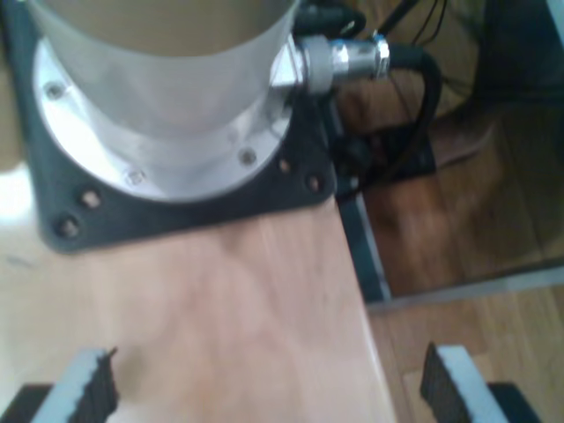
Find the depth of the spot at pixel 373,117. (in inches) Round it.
48 inches
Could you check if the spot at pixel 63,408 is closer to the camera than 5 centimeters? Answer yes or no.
no
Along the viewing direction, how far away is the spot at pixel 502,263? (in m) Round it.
1.15 meters
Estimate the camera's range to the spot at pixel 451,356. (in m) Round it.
0.12 meters
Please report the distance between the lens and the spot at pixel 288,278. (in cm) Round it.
28 centimeters
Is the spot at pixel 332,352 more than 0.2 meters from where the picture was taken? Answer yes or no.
yes
